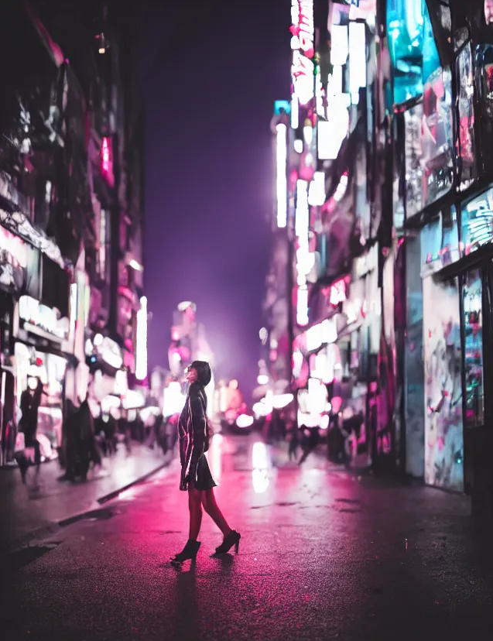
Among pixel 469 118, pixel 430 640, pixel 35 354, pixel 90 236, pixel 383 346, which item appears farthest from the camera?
pixel 90 236

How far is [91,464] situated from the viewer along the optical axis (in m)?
26.3

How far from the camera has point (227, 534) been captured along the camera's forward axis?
28.3 feet

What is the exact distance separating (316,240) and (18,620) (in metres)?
36.6

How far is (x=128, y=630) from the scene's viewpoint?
5.43 meters

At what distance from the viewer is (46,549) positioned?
9.52 metres

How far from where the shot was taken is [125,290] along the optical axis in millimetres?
55379

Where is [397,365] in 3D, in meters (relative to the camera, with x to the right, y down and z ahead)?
(4.08, 1.20, 20.72)

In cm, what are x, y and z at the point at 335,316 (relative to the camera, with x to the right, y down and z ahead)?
(396, -19, 3406)

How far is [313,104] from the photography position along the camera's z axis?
42.6 meters

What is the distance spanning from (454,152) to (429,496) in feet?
24.3

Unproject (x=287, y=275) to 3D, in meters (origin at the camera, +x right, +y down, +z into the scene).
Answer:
(4.21, -4.65, 78.75)

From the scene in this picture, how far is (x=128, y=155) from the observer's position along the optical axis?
204 feet

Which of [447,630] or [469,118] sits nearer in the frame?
[447,630]

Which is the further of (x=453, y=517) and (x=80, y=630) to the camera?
(x=453, y=517)

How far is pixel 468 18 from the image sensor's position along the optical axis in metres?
15.2

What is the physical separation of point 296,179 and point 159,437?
2812 centimetres

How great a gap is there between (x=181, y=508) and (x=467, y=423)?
21.2 feet

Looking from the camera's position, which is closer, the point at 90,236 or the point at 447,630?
the point at 447,630

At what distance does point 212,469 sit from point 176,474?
2.39 metres

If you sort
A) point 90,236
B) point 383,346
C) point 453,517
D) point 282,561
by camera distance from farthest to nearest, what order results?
1. point 90,236
2. point 383,346
3. point 453,517
4. point 282,561

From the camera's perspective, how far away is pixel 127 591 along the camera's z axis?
676 cm

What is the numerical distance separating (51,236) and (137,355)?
34.9m
